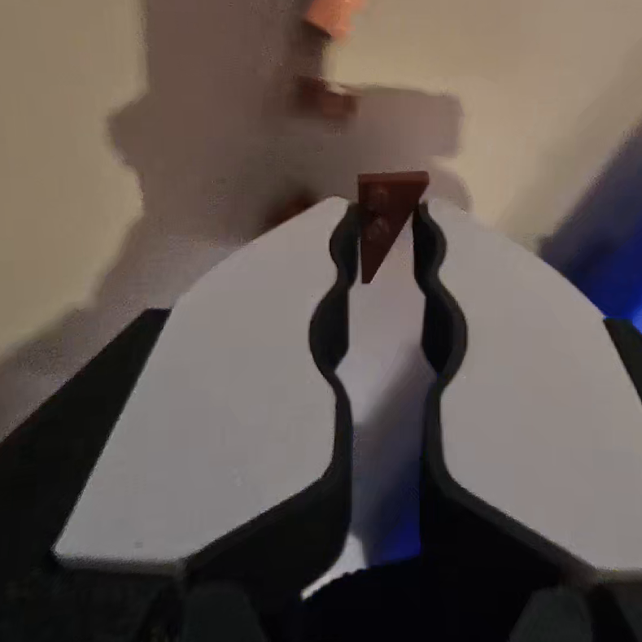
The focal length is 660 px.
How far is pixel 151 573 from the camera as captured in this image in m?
0.068

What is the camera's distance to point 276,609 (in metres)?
0.080

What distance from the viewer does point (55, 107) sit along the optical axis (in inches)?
7.21

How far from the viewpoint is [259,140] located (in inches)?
7.42

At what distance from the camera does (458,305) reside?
0.316 feet

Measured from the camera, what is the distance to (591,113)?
0.188 m

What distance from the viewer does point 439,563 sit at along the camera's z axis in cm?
7.9

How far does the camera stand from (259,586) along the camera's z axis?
7.4 cm
